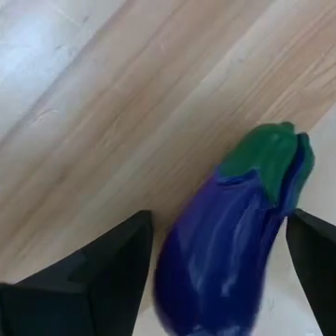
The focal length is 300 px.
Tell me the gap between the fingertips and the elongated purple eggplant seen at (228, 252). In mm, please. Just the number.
20
